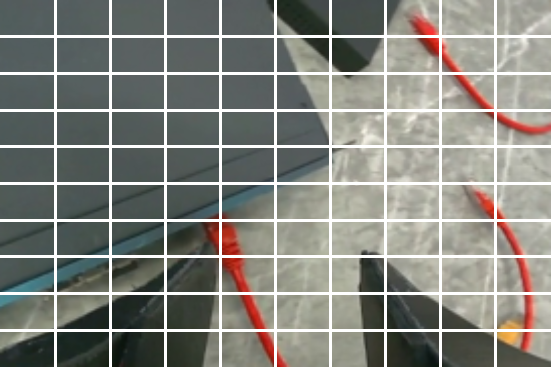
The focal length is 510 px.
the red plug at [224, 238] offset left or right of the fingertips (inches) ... 1.5 to the left
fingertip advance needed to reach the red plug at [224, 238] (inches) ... 2.7
